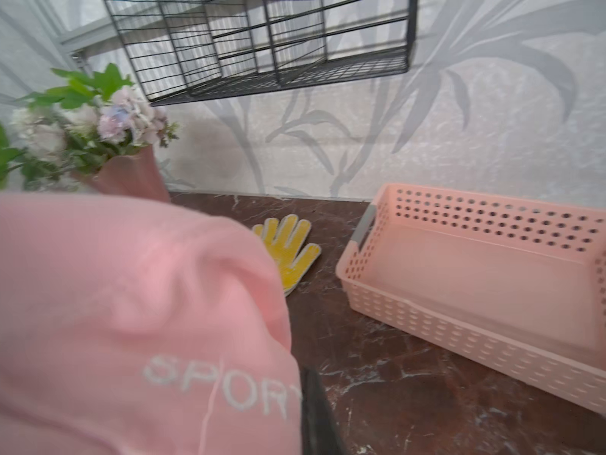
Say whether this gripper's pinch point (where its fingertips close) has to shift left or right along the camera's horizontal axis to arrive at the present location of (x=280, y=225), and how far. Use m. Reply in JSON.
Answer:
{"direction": "left", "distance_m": 0.048}

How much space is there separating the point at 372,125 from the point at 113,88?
0.46 meters

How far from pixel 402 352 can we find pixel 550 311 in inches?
7.32

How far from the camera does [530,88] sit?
381 mm

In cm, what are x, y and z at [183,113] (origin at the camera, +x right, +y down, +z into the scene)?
(-29.8, -26.3, 62.5)

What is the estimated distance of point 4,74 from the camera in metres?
0.52

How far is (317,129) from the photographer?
1.749 feet

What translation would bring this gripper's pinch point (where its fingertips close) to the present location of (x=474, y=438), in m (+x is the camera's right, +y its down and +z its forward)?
(0.179, 0.151, 0.171)

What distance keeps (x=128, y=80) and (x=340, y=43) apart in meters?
0.39

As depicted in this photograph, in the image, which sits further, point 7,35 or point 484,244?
point 7,35

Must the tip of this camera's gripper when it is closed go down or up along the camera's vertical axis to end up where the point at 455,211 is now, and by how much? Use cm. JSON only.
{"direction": "up", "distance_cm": 7.5}

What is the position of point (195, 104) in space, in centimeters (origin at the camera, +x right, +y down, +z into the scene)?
(-25.5, -27.1, 59.8)

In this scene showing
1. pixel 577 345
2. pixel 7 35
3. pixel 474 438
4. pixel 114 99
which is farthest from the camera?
pixel 7 35

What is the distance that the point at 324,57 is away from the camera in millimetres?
438

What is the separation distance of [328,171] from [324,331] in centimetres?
33.7

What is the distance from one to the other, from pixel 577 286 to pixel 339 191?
0.41m

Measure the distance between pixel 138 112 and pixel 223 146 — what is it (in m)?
0.27

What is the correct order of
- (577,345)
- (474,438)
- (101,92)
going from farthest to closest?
(101,92), (577,345), (474,438)

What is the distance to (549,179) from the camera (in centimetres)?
44.2

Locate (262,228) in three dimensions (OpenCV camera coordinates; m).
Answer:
(-0.089, 0.002, 0.553)

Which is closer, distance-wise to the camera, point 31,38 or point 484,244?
point 484,244

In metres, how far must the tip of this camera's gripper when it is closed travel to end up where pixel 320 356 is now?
0.28

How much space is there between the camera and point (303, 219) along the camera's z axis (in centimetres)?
56.2

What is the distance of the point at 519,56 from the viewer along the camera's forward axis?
363 mm

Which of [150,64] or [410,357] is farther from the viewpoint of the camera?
[150,64]

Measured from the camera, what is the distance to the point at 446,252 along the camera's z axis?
41.8 cm

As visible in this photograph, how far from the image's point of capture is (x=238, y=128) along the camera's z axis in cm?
59.8
